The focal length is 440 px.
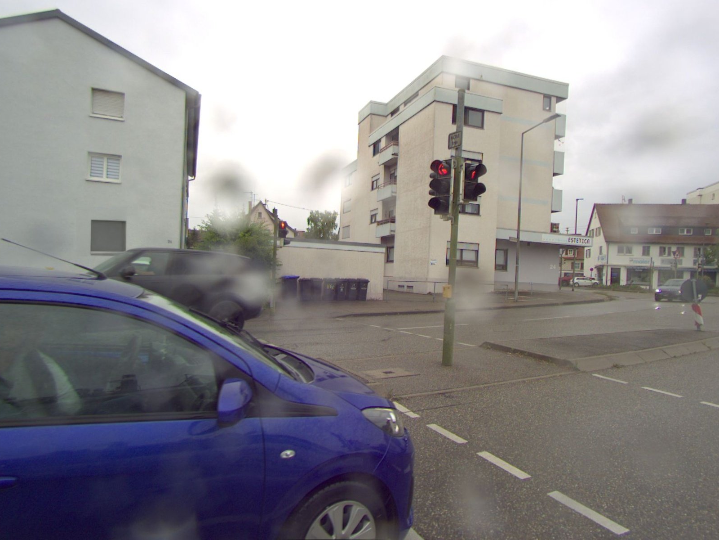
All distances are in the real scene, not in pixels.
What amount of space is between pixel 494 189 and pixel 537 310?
1549 cm

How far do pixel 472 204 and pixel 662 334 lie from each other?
20726 millimetres

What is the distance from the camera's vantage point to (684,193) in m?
79.9

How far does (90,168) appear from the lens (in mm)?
18408

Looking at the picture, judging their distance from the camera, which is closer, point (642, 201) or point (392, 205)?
point (392, 205)

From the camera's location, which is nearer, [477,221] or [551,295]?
[551,295]

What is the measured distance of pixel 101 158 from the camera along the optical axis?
1844cm

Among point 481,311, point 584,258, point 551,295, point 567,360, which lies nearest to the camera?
point 567,360

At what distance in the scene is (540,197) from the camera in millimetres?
33929

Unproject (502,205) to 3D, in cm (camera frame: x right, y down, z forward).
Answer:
(1026, -447, 3268)

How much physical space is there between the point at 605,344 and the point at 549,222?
28.2 meters

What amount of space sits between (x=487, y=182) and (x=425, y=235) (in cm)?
576

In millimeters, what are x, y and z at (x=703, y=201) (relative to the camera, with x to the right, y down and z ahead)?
(52359, -10023, 70844)

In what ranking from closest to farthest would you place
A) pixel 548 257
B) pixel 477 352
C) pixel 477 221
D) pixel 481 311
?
pixel 477 352
pixel 481 311
pixel 477 221
pixel 548 257

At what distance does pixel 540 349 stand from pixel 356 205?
33525mm

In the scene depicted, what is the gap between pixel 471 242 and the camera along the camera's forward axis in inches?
1170

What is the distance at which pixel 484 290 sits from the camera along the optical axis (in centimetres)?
2922

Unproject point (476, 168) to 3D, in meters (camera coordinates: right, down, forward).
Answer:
(1.77, -1.48, 6.89)

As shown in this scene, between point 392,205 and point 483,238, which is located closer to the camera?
point 483,238

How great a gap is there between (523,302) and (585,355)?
537 inches

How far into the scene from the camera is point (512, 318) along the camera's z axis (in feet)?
46.3

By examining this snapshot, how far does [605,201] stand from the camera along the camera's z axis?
73.1 meters

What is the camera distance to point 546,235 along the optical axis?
106 feet
